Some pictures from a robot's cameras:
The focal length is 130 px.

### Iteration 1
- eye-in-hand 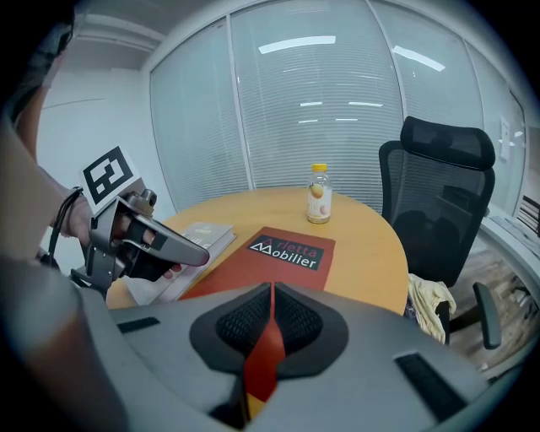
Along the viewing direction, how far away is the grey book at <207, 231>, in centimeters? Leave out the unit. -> 32.2
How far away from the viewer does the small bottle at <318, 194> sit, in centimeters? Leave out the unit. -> 31.8

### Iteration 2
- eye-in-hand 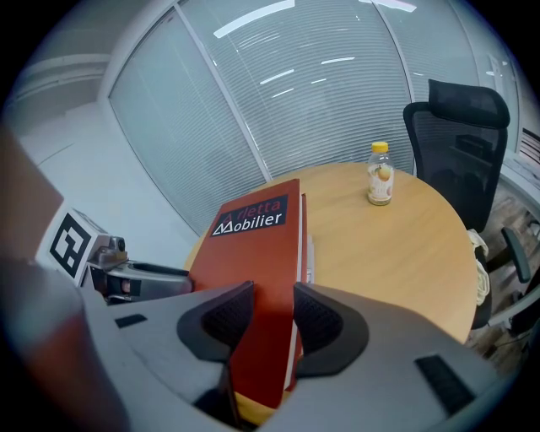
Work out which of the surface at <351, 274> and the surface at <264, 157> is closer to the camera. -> surface at <351, 274>
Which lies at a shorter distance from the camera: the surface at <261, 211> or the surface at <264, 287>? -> surface at <264, 287>

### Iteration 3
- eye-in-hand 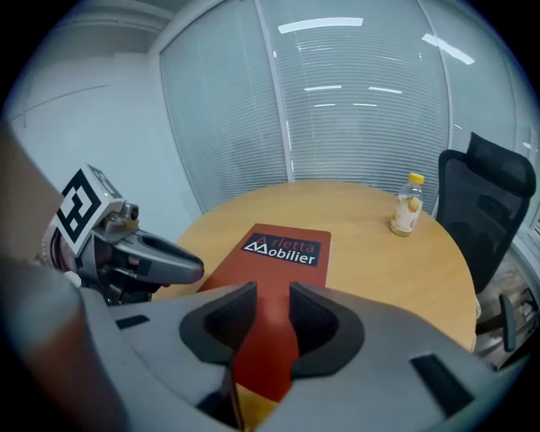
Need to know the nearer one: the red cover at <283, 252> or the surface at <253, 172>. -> red cover at <283, 252>
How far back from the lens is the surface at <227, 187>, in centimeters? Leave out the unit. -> 103.9
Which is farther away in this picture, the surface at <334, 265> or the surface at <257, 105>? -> surface at <257, 105>
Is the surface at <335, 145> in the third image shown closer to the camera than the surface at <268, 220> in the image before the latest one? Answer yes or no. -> no
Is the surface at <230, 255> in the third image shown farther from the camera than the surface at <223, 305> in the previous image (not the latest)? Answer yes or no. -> yes
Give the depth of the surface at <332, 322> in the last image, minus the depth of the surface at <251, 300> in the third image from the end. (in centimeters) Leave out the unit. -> -2.2
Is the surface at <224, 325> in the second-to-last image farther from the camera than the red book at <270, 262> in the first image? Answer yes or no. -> no
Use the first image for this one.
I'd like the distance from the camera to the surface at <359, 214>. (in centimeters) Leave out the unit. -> 37.4
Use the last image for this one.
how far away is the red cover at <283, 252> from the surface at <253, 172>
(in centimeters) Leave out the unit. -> 80.4
